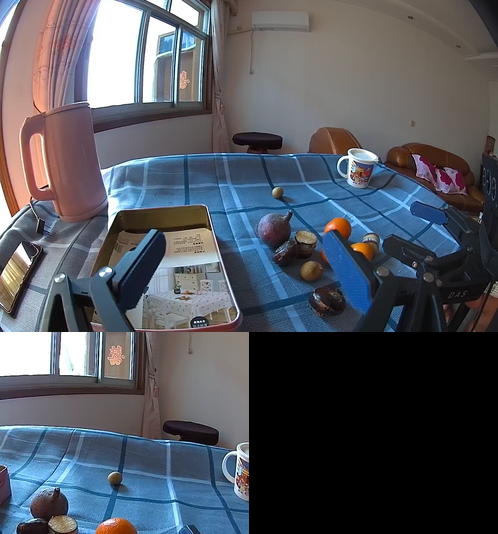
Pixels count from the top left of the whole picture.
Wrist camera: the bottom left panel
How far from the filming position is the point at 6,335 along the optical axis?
3.892ft

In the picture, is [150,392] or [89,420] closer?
[89,420]

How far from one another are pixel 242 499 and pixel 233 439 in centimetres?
215.7

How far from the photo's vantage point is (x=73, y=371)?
70.15 inches

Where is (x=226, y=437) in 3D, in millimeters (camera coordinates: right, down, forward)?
(1219, 10, 2313)

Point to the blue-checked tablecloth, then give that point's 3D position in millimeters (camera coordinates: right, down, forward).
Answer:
(156, 469), at (71, 77, 456)

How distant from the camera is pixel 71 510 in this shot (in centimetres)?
29.0

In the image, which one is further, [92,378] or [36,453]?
[92,378]

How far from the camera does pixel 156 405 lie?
8.353 ft

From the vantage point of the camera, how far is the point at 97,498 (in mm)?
334

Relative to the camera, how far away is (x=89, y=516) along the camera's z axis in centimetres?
28.3

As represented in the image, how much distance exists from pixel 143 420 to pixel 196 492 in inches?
87.59

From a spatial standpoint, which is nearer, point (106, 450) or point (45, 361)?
point (106, 450)

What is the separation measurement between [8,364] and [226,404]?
221.2 cm

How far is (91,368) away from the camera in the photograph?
1956 millimetres

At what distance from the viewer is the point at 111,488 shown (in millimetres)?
375

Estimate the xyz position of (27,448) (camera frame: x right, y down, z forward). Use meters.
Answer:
(-0.236, 0.035, 0.481)

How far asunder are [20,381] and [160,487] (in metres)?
1.298
